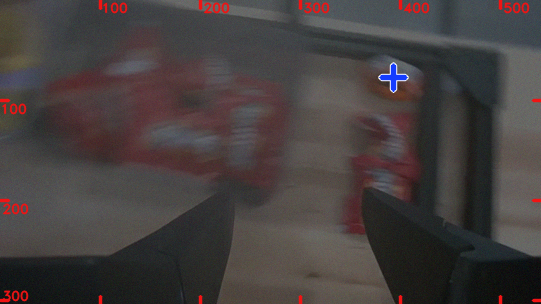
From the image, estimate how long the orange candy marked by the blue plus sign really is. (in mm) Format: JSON {"value_mm": 63}
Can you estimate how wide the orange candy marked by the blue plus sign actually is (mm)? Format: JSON {"value_mm": 40}
